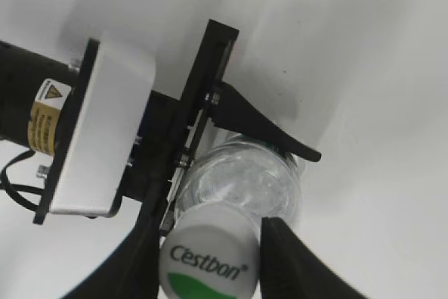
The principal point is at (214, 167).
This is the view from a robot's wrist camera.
In the camera frame (x right, y down, z forward), what are the coordinates of the bottle if the origin is placed at the point where the gripper's fingertips meet? Use centimetres. (1.3, -1.9, 3.2)
